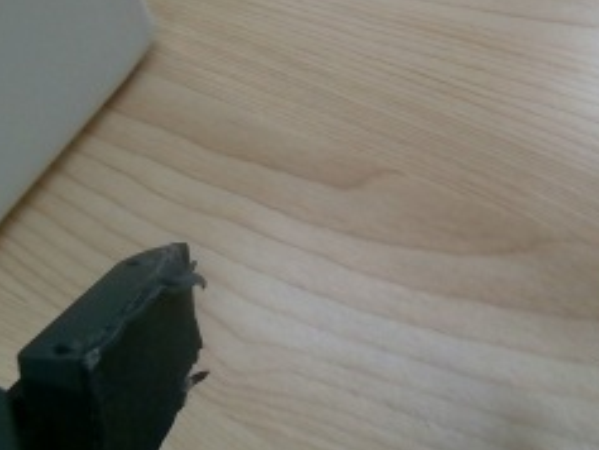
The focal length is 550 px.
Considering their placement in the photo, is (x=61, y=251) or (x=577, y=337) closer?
(x=577, y=337)

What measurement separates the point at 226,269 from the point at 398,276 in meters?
0.047

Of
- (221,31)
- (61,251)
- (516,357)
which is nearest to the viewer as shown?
(516,357)

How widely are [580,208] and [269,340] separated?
94 mm

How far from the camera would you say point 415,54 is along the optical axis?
18.7cm

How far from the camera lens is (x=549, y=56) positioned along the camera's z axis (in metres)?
0.178

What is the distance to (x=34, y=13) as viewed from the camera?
155 millimetres

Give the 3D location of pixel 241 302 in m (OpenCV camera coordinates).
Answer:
(-0.015, 0.021, 0.149)

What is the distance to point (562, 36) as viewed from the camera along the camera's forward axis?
183 millimetres

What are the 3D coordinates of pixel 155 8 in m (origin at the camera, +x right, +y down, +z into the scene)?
(-0.053, -0.081, 0.214)

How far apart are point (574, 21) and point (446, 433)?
149 millimetres

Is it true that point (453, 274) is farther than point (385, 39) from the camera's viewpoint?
No

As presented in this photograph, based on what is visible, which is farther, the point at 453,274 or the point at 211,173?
the point at 211,173

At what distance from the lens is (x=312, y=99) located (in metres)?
0.182

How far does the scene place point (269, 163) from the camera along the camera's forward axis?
0.561ft

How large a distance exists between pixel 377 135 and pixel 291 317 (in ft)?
0.210

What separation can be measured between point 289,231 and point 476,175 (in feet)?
0.188

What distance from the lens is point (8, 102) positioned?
157mm

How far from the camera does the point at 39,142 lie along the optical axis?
0.171m

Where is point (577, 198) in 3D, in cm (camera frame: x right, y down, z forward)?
(8.0, -0.8, 15.0)

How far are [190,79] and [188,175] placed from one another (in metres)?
0.040

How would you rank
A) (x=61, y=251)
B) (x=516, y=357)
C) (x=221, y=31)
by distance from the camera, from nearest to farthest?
(x=516, y=357) < (x=61, y=251) < (x=221, y=31)

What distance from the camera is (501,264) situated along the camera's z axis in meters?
0.143
